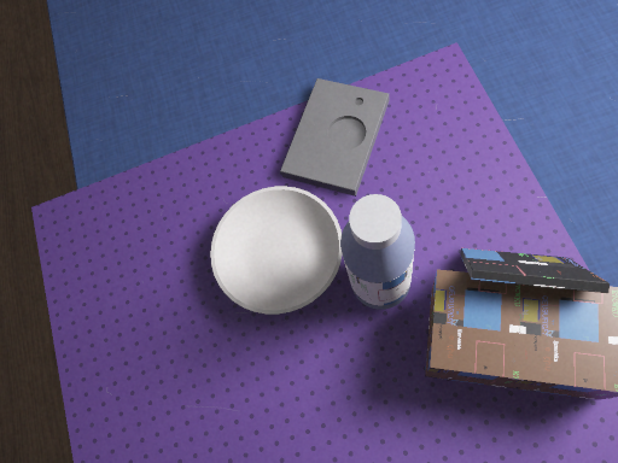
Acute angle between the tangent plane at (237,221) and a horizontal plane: 49°
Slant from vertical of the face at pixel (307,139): 90°
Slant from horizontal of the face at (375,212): 0°
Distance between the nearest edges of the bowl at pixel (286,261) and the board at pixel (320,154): 2 centimeters
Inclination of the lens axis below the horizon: 68°
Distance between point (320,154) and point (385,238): 19 centimeters
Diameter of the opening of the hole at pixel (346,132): 3 centimeters
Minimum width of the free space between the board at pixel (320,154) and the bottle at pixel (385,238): 5 centimeters
